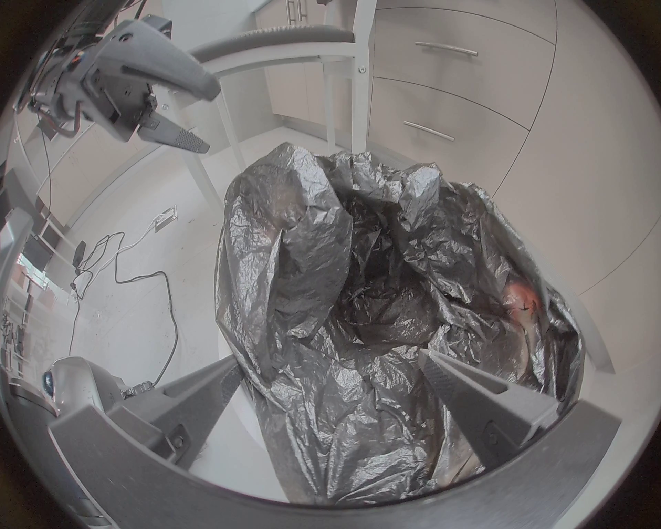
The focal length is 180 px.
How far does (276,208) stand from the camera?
0.10 metres

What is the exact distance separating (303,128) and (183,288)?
98.7 cm

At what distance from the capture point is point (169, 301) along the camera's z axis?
373 millimetres

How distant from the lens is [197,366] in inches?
11.56

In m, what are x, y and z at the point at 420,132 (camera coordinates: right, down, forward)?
(0.253, -0.370, 0.399)

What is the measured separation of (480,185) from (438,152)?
0.15 m

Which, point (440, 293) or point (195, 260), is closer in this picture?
point (440, 293)

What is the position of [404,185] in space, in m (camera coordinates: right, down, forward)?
(0.048, -0.051, 0.105)

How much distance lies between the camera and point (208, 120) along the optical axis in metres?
0.70

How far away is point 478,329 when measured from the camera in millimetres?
109

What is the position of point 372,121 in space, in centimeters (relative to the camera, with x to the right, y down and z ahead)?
(14.0, -48.0, 49.5)

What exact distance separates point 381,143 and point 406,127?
0.388ft

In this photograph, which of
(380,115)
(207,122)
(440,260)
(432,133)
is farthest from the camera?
(207,122)

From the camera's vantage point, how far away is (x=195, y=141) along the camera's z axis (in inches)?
4.75

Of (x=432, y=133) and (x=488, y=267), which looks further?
(x=432, y=133)

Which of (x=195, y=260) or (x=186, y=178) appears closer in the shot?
(x=195, y=260)

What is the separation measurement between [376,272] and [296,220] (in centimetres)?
15.0

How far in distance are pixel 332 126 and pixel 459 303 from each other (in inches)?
27.54

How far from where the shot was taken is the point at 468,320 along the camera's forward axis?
0.12 meters

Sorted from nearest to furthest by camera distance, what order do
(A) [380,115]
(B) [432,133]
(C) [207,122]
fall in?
(B) [432,133] → (A) [380,115] → (C) [207,122]

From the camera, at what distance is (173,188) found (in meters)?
0.69

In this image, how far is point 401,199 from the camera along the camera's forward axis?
107 mm

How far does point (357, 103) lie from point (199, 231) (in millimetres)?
576
